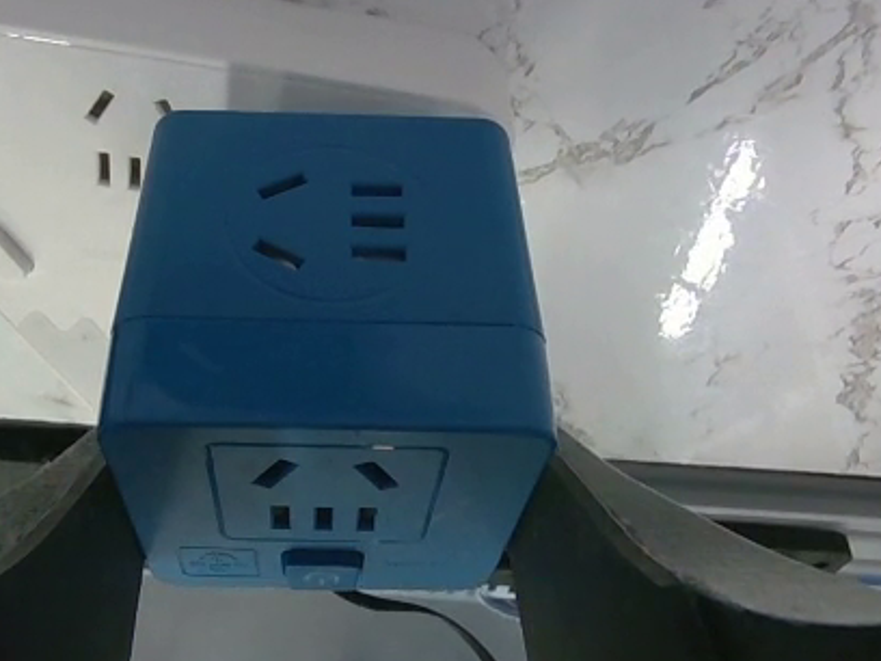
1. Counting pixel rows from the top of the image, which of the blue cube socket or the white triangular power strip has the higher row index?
the blue cube socket
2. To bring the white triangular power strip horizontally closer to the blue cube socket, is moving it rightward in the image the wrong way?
no
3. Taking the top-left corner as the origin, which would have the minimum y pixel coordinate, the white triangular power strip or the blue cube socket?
the white triangular power strip
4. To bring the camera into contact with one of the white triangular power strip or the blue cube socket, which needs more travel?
the white triangular power strip
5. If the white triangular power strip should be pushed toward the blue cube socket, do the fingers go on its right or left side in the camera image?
left
